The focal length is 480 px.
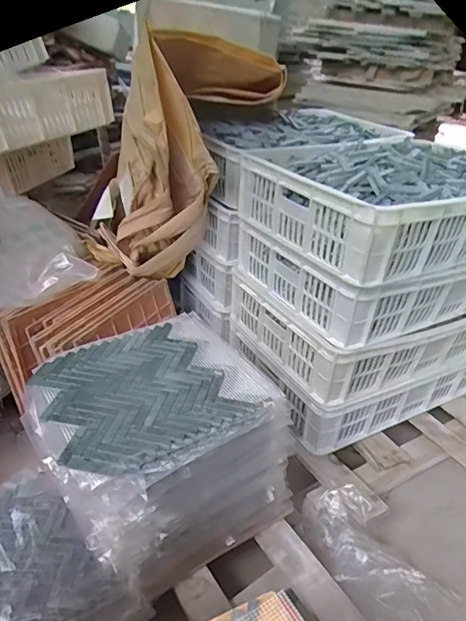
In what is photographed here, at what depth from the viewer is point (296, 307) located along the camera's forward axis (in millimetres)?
976

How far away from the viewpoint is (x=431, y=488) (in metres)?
1.119

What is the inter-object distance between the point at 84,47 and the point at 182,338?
2.742 ft

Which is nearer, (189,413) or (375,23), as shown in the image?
(189,413)

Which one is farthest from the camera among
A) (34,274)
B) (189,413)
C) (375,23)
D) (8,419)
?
(375,23)

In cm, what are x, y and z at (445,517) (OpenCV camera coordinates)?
(47.7, 46.5, 107.1)

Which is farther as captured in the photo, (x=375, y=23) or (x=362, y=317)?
(x=375, y=23)

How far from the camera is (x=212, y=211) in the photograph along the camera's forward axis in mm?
1061

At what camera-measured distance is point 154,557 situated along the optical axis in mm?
763

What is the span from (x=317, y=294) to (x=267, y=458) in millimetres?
318

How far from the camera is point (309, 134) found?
1.091 meters

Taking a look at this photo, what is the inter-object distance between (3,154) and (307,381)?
2.441 ft

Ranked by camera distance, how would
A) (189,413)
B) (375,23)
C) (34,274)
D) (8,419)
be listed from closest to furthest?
(189,413)
(34,274)
(8,419)
(375,23)

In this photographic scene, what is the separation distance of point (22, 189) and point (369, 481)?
1.030 m

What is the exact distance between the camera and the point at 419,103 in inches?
75.35

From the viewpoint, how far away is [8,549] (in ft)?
2.544

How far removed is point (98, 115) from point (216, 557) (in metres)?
0.934

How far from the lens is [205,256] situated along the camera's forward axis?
3.855 ft

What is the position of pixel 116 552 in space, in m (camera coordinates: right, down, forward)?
(-0.174, 0.361, 0.713)

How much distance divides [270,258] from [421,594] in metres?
0.695

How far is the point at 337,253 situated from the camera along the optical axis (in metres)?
0.812

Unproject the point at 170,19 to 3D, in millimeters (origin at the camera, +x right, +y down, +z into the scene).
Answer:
(-146, -684, 1121)

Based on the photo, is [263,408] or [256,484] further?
[256,484]
